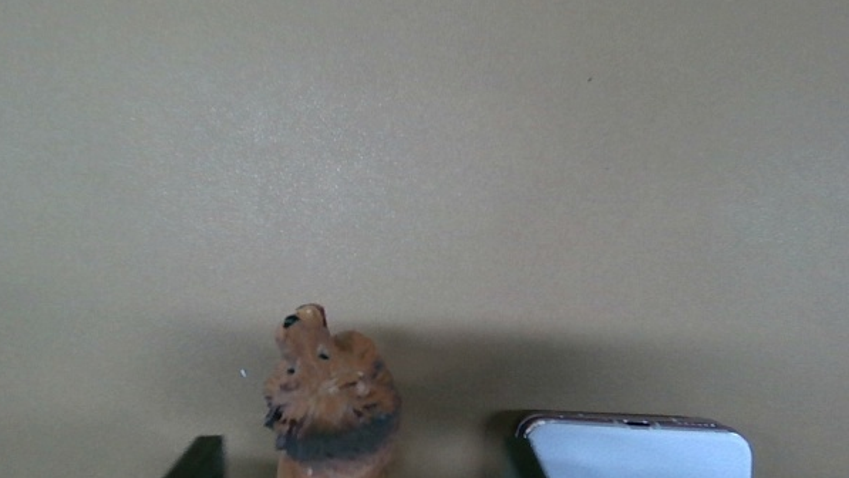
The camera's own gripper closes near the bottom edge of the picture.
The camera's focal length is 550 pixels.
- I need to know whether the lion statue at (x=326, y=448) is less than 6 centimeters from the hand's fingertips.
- yes
